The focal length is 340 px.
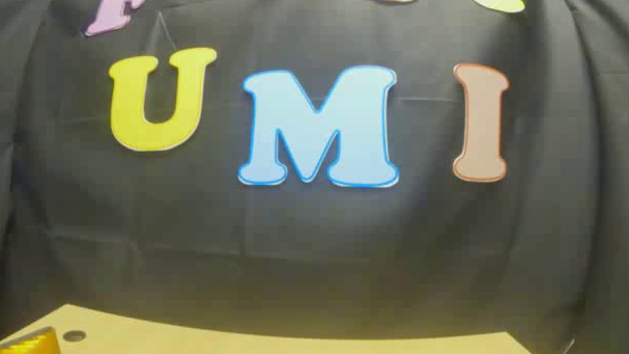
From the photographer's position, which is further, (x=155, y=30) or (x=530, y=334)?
(x=155, y=30)

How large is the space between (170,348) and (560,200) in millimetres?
962

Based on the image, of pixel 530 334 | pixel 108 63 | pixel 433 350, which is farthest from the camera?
pixel 108 63

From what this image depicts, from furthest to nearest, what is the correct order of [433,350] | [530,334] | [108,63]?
[108,63], [530,334], [433,350]

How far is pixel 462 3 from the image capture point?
762mm

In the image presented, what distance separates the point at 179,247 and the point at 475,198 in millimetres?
705

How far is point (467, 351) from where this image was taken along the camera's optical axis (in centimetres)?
54.1

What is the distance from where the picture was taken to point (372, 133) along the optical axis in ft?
2.392

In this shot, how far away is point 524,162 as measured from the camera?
692 mm

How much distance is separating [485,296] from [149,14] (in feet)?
4.281

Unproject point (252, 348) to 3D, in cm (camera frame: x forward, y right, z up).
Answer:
(55.7, -11.9, -37.0)

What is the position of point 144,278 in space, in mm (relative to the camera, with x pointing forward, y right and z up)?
(739, -437, -283)

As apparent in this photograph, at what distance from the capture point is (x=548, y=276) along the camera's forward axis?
0.653 m

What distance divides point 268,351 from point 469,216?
0.539 meters

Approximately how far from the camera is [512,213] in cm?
68.6

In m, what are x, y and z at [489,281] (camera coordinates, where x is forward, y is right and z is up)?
(0.678, 0.421, -0.263)

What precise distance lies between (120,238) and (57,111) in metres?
0.525

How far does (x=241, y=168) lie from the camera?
2.487ft

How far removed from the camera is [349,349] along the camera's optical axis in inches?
22.56

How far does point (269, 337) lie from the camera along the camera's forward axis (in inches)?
23.89

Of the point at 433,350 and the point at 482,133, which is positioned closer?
the point at 433,350

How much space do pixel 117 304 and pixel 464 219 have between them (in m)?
0.923
